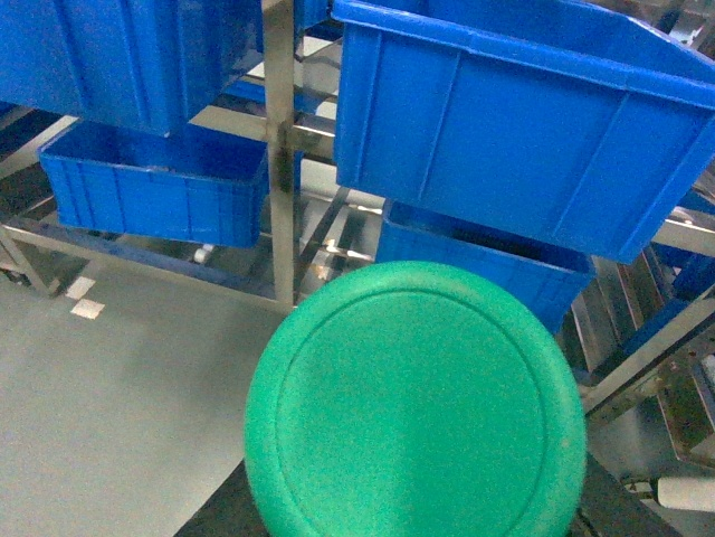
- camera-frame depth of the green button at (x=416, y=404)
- Close to 6.7 cm.
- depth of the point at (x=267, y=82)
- Close to 54.6 cm.
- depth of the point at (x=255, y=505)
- Close to 6.4 cm.
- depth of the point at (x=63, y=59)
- Close to 44.4 cm.
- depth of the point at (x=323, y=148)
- Close to 59.9 cm.
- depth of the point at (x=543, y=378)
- Close to 6.5 cm.
